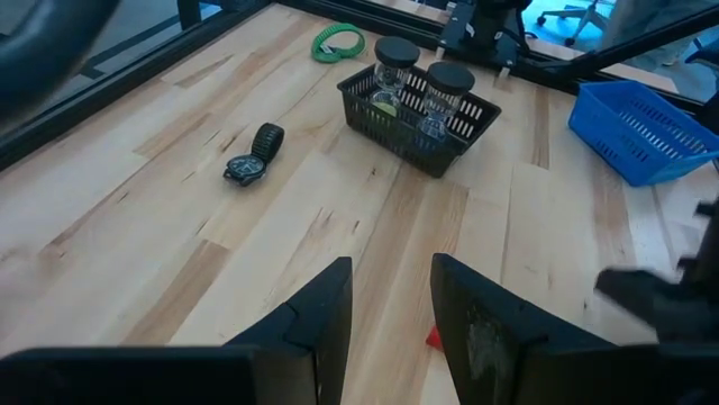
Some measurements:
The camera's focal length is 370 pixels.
- To approach the watch from its side facing toward the gripper, should you come in from the right or left, in the camera's view?
= right
- If the camera pans right, will the watch drift toward the middle of the frame?
= no
